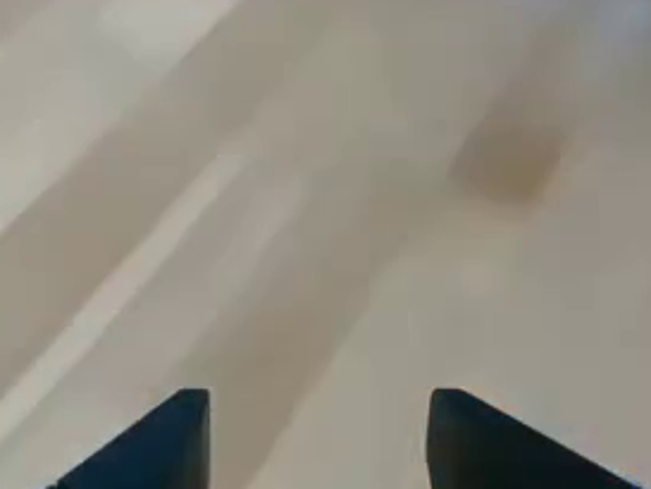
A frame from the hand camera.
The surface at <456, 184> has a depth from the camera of 0.398 m.
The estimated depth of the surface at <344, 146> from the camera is 0.388 m.
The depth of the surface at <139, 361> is 0.296 m.
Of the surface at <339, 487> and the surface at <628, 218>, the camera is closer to the surface at <339, 487>.
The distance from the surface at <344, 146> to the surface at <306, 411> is 0.140 m.
